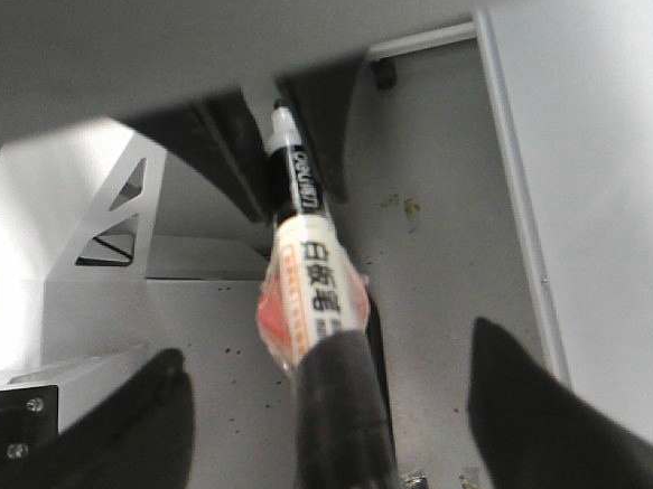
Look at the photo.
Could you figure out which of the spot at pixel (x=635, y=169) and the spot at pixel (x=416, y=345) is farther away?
the spot at pixel (x=416, y=345)
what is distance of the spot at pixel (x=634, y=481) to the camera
approx. 65 millimeters
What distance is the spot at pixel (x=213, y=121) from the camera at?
approx. 119 millimeters
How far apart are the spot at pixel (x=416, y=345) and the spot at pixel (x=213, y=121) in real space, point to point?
approx. 966 millimeters
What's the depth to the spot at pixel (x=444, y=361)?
approx. 1022 millimeters
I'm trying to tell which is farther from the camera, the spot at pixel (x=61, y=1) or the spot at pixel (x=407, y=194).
the spot at pixel (x=407, y=194)
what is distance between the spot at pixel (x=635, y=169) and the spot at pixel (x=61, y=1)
approx. 309 millimeters
